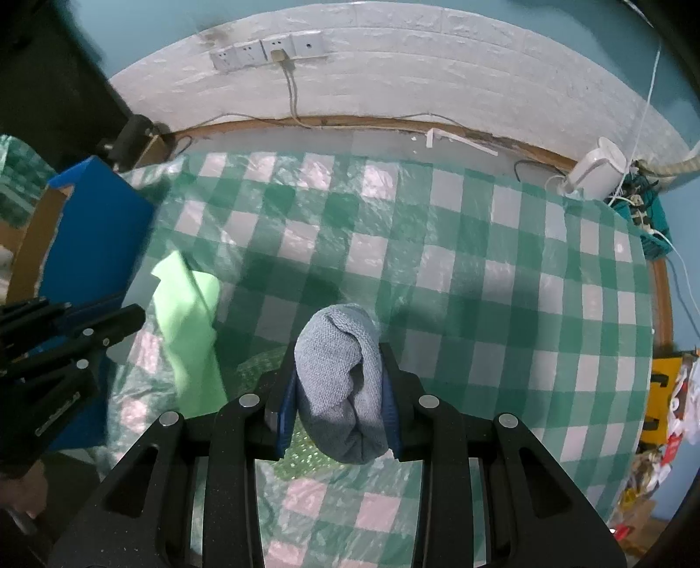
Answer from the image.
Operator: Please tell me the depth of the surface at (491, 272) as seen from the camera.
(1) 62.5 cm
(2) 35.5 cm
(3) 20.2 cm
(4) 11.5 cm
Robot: 3
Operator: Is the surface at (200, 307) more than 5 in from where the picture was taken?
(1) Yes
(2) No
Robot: 1
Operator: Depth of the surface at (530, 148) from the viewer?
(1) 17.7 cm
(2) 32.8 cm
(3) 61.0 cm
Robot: 3
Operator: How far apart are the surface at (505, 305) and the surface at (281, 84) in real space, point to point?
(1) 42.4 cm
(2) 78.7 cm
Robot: 2
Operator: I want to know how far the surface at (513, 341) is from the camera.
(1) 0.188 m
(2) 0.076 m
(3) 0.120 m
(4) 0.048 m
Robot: 1
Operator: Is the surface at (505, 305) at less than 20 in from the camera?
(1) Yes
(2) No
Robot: 1
